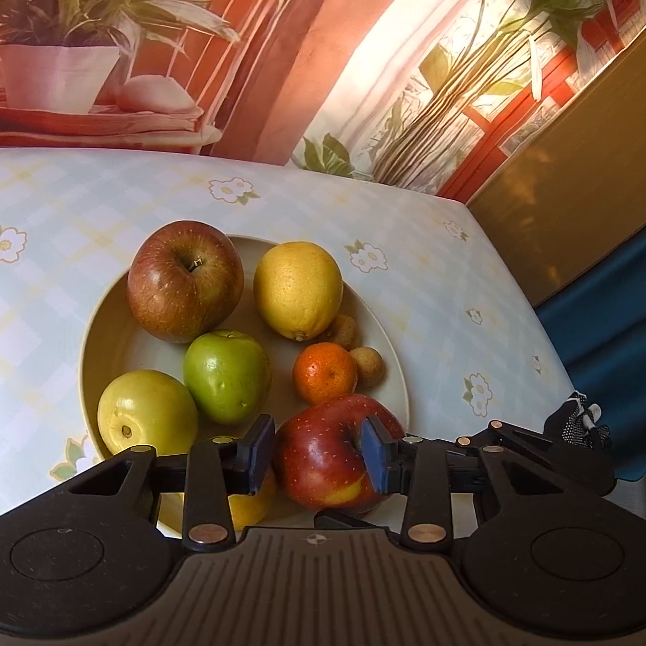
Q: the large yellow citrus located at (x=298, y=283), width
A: Edge to edge, the large yellow citrus located at (x=298, y=283) spans 55 mm.
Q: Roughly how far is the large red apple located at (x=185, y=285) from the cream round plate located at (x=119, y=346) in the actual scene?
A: The real-world distance between the large red apple located at (x=185, y=285) and the cream round plate located at (x=119, y=346) is approximately 52 mm.
